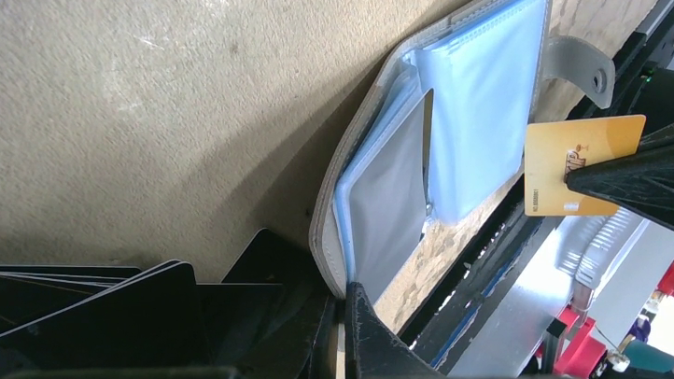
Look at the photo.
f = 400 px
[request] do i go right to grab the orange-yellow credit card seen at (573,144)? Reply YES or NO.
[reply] YES
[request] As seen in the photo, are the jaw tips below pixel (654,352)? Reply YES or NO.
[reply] NO
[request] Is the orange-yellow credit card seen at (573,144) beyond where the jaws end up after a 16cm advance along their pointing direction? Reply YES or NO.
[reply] NO
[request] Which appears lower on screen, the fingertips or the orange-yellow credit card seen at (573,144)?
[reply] the fingertips
